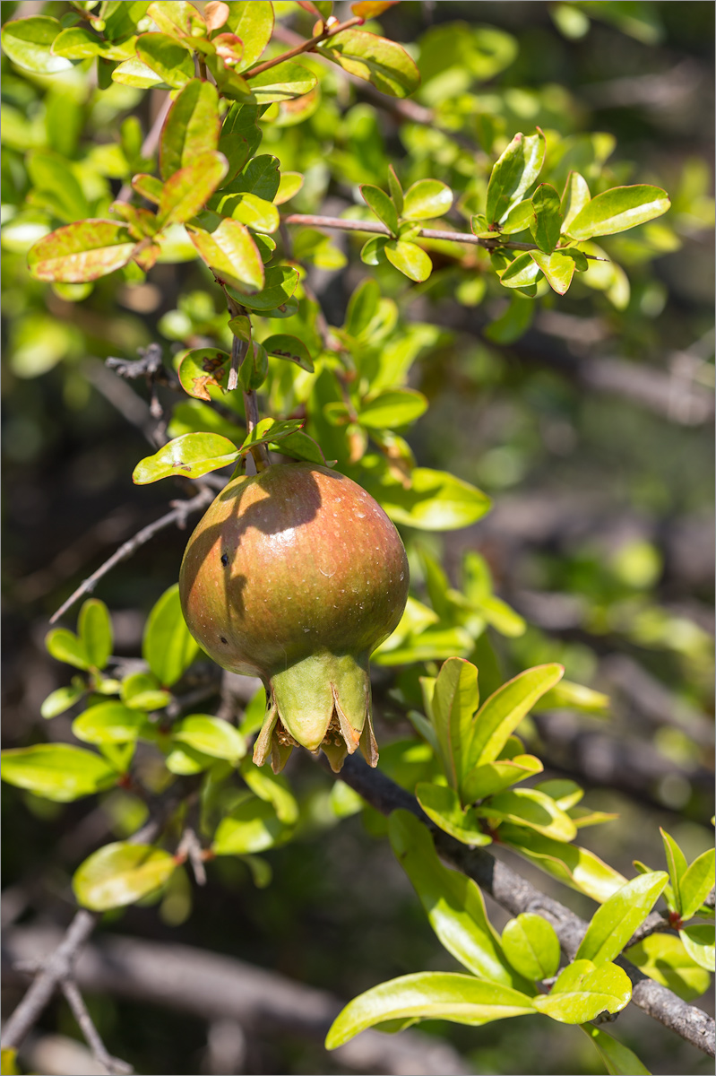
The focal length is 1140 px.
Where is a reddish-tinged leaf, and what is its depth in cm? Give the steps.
Pixel: (81, 252)
Opposite edges: (28, 264), (133, 238)
Size in the image = sqrt((133 - 28)**2 + (264 - 238)**2) = 108 px
True size ~ 2.8 cm
Distance from the camera = focal length * true size / size in the image = 1140 * 2.8 / 108 = 29.6 cm
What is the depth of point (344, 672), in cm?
32.1
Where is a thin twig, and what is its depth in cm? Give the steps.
Pixel: (138, 542)
Opposite edges: (49, 618), (209, 489)
Size in the image = sqrt((209 - 49)**2 + (618 - 489)**2) = 206 px
True size ~ 6.8 cm
Distance from the camera = focal length * true size / size in the image = 1140 * 6.8 / 206 = 37.6 cm
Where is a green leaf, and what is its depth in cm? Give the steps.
Pixel: (427, 1004)
Opposite edges: (337, 1017), (526, 995)
Size in the image = sqrt((526 - 337)**2 + (1017 - 995)**2) = 190 px
True size ~ 5.9 cm
Distance from the camera = focal length * true size / size in the image = 1140 * 5.9 / 190 = 35.4 cm
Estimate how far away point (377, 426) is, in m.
0.445
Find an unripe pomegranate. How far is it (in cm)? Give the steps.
Pixel: (297, 601)
Opposite edges: (276, 464), (337, 770)
Size in the image = sqrt((337 - 276)**2 + (770 - 464)**2) = 312 px
True size ~ 8.6 cm
Distance from the camera = focal length * true size / size in the image = 1140 * 8.6 / 312 = 31.4 cm
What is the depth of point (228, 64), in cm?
31.0
